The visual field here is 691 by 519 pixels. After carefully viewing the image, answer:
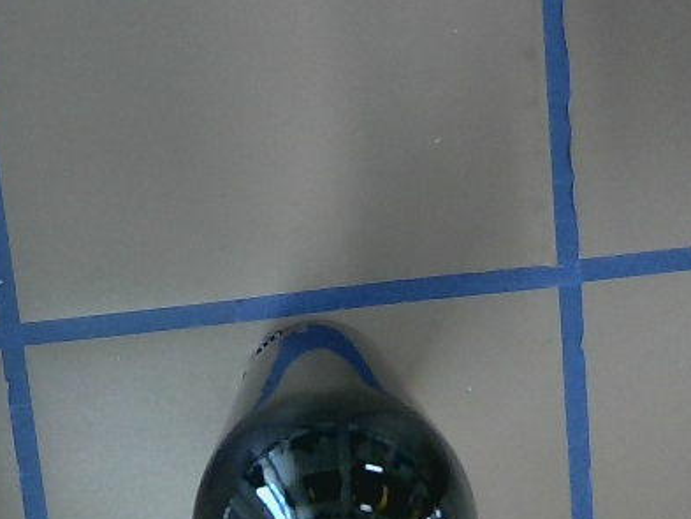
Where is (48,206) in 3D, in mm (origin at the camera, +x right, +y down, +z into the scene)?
(-126, -23, 340)

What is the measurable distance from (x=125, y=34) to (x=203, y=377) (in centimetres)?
14.8

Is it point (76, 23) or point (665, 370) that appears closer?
point (76, 23)

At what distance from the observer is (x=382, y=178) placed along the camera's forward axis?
34.7 centimetres

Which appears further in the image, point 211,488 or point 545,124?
point 545,124

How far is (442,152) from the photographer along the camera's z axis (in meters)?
0.348

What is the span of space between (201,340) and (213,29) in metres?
0.131

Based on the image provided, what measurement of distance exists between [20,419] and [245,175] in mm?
146

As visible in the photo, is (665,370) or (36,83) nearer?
(36,83)

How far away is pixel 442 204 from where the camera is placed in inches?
13.77

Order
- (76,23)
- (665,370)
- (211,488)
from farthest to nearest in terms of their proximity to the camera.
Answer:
1. (665,370)
2. (76,23)
3. (211,488)

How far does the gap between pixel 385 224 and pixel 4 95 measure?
169 mm

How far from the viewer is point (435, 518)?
0.194 meters

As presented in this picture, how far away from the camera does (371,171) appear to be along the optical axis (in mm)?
347

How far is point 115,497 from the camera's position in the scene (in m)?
0.352

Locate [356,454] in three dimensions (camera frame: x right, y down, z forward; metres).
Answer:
(0.003, 0.047, 0.193)

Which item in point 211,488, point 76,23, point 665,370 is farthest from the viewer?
point 665,370

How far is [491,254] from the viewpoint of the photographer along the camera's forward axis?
1.157 feet

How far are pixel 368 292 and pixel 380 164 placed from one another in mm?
55

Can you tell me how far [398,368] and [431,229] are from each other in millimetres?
62

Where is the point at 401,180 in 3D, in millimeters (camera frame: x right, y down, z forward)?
(24, -33, 348)

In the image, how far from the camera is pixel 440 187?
0.349 metres

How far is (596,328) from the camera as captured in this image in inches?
14.08
